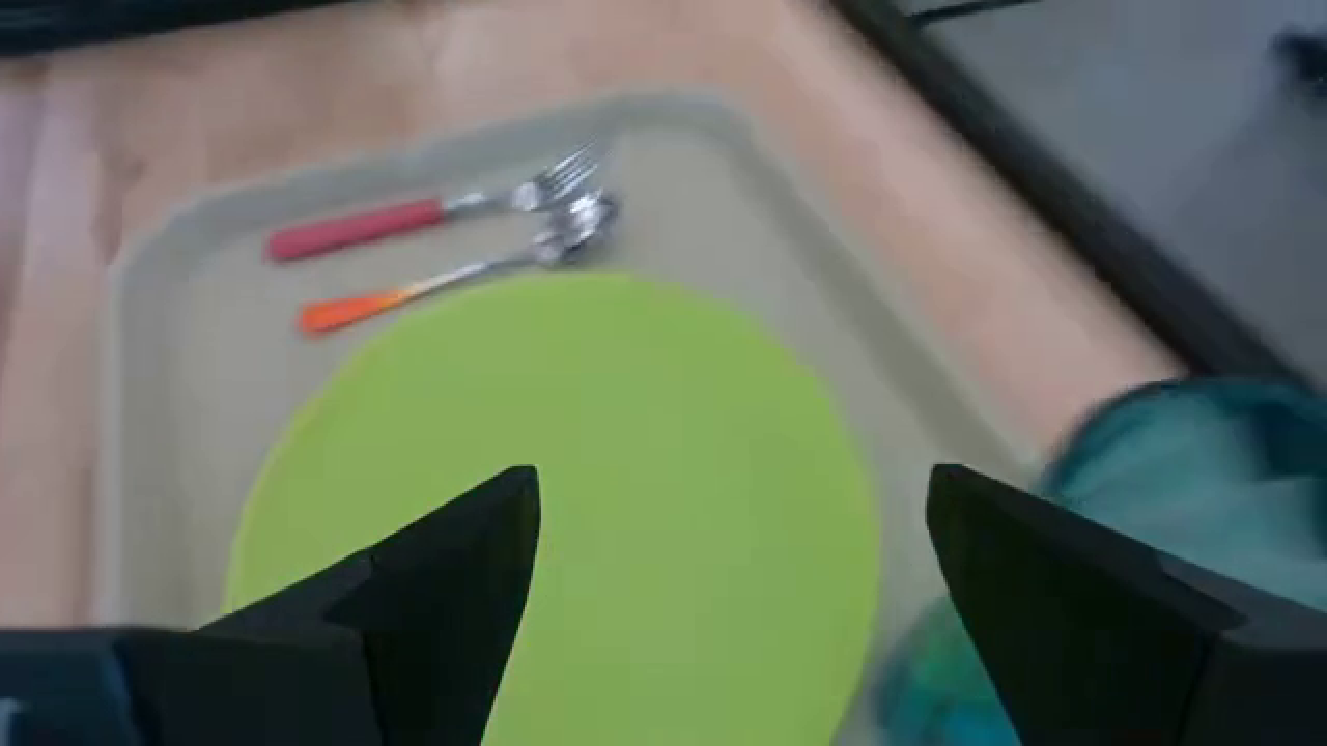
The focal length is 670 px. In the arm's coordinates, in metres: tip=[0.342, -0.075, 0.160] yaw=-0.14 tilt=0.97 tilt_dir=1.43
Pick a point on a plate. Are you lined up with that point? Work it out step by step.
Plate: at (558, 488)
Where the gripper would land if lowered straight down: (695, 680)
Gap right in the picture ≈ -0.056 m
Gap up in the picture ≈ 0.074 m
Picture right, in the arm's axes = (cos(yaw), sin(yaw)) = (cos(-0.14), sin(-0.14)) = (0.990, -0.140)
Picture up, in the arm's axes = (-sin(yaw), cos(yaw)) = (0.140, 0.990)
Move = gap right * picture right + gap up * picture up = -0.056 * (0.990, -0.140) + 0.074 * (0.140, 0.990) = (-0.045, 0.081) m
New position = tip + move = (0.342, -0.075) + (-0.045, 0.081) = (0.297, 0.006) m
Distance to move = sqrt((-0.045)^2 + 0.081^2) = 0.093 m
Lined up (within 0.02 m)? 0.093 >= 0.02, so no
